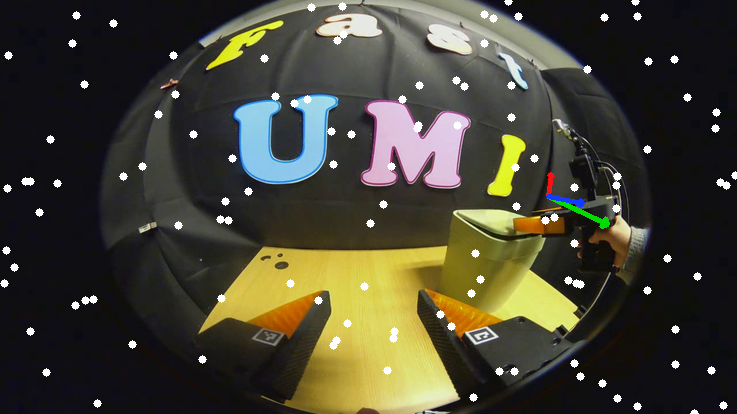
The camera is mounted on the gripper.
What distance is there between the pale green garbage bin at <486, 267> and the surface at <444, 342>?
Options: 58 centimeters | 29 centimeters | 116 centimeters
29 centimeters
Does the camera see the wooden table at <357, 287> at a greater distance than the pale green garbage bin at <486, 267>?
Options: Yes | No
Yes
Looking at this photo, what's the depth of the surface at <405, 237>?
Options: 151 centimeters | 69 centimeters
69 centimeters
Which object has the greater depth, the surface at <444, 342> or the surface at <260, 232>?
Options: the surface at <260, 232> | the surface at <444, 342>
the surface at <260, 232>
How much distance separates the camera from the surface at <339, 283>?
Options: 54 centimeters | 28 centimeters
54 centimeters
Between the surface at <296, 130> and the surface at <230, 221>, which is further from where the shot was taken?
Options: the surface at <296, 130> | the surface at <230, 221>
the surface at <230, 221>
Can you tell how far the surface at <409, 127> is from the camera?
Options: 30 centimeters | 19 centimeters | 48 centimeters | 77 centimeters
48 centimeters
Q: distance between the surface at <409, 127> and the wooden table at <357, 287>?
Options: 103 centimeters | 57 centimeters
57 centimeters
